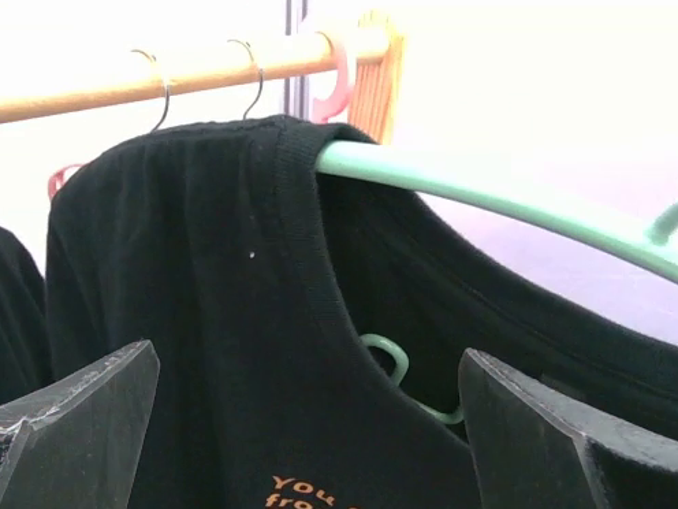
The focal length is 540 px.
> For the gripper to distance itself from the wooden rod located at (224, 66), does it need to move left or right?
right
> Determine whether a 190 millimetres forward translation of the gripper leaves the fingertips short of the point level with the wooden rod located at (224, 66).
yes
